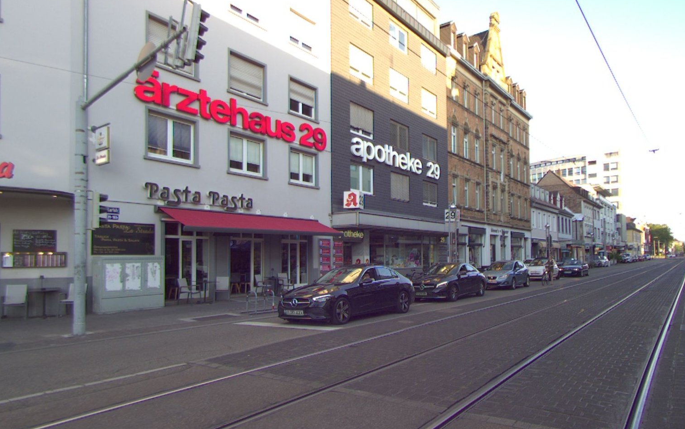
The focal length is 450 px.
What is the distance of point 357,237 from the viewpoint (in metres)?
24.6

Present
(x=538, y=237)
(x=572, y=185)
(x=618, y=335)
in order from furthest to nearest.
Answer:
(x=572, y=185)
(x=538, y=237)
(x=618, y=335)

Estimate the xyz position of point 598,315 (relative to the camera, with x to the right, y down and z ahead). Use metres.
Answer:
(5.92, 2.23, 10.01)

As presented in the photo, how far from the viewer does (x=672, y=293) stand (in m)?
15.0

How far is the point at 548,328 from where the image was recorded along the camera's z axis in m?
8.46

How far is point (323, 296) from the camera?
34.5ft

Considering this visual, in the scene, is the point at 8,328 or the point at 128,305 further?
the point at 128,305

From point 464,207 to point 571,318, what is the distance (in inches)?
1045

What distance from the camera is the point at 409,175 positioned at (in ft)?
94.7

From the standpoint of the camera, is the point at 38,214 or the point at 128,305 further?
the point at 128,305

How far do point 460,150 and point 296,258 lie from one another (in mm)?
20010

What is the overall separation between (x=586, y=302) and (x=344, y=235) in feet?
42.2

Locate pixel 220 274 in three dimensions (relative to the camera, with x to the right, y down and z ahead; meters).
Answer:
(-4.55, 2.16, 16.80)

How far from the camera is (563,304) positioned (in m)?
12.3

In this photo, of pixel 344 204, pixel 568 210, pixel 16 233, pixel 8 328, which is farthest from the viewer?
pixel 568 210

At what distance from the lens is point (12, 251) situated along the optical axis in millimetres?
12540

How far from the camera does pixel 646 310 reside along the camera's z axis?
35.8 ft

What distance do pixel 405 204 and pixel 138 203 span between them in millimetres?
17012

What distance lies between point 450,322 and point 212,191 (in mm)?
10887

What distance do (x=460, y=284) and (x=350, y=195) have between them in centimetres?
763

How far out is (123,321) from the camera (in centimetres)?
1120

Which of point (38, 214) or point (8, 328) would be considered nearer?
point (8, 328)

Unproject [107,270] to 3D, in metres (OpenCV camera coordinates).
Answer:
(-6.95, 1.59, 13.45)
